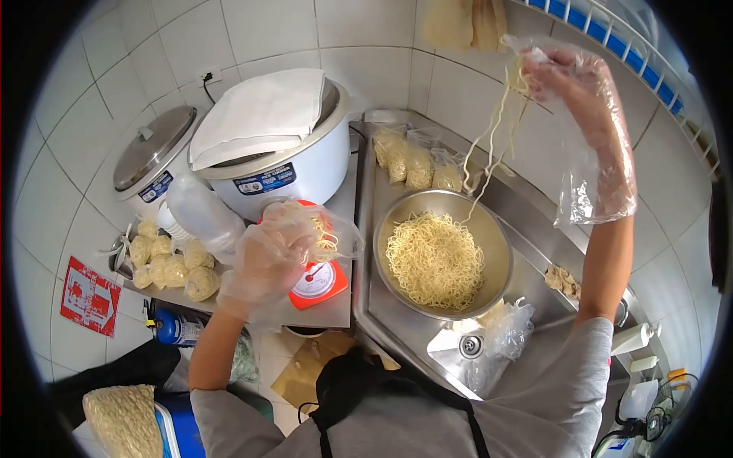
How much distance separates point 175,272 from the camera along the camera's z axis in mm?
494

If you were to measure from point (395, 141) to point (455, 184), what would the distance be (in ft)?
0.822

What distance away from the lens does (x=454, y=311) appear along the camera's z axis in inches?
20.60

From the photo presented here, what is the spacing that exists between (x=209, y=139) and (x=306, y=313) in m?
0.533

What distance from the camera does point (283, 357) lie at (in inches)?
48.02

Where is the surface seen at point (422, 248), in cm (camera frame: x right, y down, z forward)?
(13.2, 3.6, 59.3)

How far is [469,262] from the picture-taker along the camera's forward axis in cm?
59.8

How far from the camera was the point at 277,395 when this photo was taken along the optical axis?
3.510 ft

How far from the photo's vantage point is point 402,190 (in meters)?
0.786

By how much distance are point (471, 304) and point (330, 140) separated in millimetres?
549

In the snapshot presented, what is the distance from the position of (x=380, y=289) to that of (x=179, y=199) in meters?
0.527

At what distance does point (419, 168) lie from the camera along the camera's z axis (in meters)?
0.717

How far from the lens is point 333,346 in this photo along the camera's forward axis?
1.265m

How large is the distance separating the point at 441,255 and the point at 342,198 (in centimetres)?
36.0

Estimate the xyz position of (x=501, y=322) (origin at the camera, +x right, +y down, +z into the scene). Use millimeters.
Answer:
(492, 329, 738)

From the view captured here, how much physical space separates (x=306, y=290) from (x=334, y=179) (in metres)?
0.315

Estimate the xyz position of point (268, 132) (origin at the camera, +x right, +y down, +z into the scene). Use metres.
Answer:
(-0.192, -0.193, 0.381)

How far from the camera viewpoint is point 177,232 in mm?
513
